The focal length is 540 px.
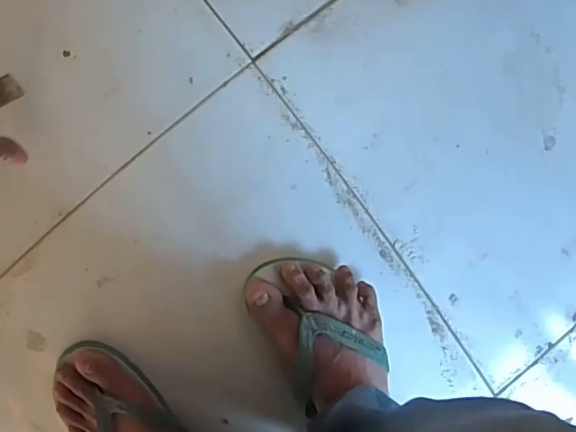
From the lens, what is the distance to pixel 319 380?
1.645 ft

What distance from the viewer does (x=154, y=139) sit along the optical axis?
0.48 m

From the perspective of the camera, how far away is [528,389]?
640mm

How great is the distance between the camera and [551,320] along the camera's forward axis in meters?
0.62

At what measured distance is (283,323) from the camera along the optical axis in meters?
0.50

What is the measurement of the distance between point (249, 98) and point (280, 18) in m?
0.08

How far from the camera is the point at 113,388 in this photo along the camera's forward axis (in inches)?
19.65

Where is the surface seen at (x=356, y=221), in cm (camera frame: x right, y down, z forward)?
(6.8, 0.5, 53.0)

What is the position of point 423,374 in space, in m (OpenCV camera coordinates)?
(0.159, 0.184, 0.597)

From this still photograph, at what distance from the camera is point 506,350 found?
61.4cm

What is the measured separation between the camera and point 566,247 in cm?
58.9

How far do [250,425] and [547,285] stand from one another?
38.8cm

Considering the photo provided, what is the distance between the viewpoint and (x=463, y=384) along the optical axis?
0.61m

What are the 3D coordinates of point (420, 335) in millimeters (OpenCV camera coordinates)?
(149, 133, 580)
